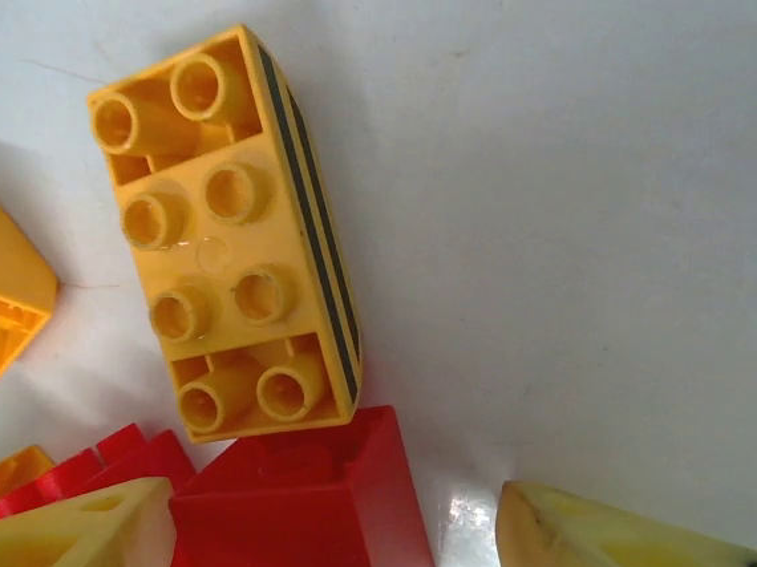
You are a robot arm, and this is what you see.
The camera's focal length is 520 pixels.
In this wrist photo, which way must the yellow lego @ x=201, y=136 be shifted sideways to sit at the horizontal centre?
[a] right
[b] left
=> [a]
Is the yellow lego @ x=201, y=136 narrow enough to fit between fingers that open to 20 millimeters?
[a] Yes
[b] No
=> [b]
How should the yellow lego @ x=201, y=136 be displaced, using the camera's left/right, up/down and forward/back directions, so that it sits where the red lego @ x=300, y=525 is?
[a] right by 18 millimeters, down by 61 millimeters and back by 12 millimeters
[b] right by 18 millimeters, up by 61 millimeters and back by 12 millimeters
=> [a]
